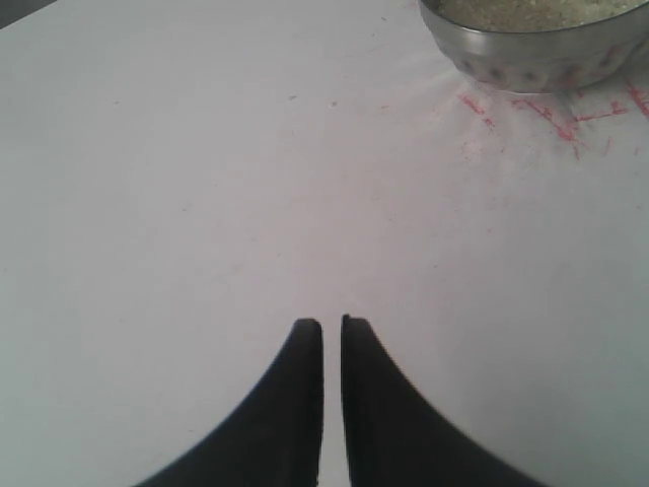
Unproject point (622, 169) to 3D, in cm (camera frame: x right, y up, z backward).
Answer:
(19.6, 3.3, -33.0)

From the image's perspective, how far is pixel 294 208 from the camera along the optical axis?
38.4 centimetres

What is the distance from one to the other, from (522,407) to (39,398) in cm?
30.8

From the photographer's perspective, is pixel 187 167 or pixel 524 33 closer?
pixel 524 33

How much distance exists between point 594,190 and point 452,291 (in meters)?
0.116

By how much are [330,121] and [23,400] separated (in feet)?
1.008

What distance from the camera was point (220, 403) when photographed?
306 mm

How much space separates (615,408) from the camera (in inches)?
9.85

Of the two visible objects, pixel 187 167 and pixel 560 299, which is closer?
pixel 560 299

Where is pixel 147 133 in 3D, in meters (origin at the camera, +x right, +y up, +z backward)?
(-0.168, 0.084, -0.481)

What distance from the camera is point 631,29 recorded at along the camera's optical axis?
11.58 inches

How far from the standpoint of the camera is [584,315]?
282 millimetres

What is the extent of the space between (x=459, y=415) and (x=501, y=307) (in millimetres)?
68

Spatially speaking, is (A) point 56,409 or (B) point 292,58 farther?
(B) point 292,58

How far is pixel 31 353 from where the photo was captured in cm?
36.9

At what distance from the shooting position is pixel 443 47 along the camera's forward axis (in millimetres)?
353

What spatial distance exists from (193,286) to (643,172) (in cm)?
31.4

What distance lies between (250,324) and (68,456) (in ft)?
0.440

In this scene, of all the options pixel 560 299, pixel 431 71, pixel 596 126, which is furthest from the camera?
pixel 431 71

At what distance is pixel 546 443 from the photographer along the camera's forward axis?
0.248m

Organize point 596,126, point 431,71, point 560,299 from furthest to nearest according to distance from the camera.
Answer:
1. point 431,71
2. point 596,126
3. point 560,299

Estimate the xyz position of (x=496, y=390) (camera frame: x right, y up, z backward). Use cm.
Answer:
(9.3, -9.1, -27.0)

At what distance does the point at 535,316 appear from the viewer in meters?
0.288
